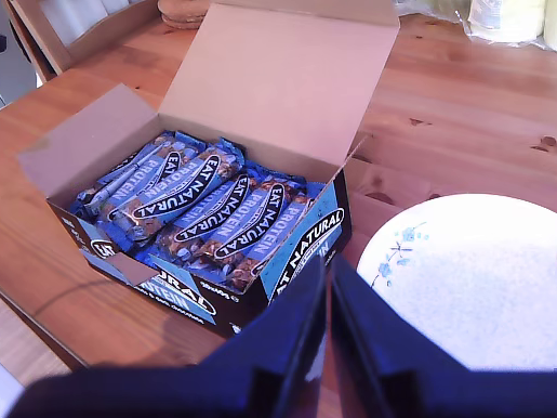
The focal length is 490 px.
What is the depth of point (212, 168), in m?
0.47
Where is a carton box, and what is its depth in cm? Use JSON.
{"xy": [277, 77], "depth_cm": 47.9}
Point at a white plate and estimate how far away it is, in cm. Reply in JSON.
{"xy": [493, 275], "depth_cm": 40.8}
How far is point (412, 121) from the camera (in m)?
0.60
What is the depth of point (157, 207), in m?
0.43
